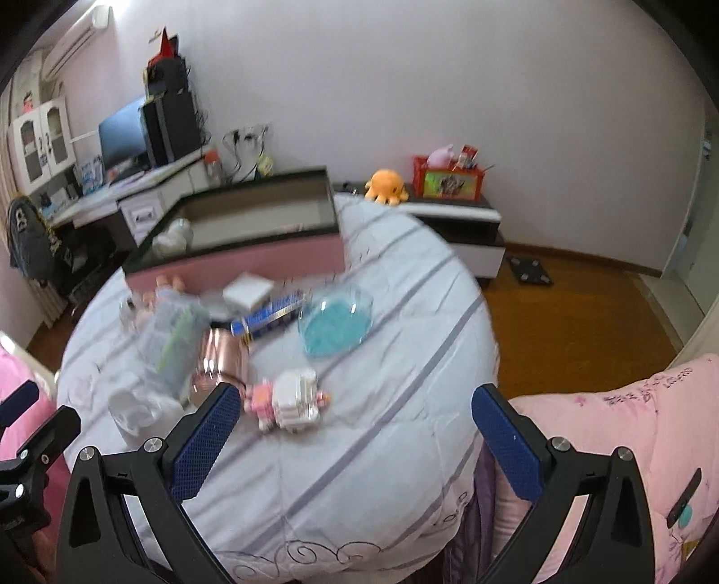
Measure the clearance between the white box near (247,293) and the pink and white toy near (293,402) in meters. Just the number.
0.087
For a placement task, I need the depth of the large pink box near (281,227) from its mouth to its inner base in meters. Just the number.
0.052
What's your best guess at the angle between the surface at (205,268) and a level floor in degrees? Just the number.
87
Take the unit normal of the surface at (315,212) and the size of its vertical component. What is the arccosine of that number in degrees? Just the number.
2
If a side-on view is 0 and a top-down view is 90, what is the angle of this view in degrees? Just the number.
41
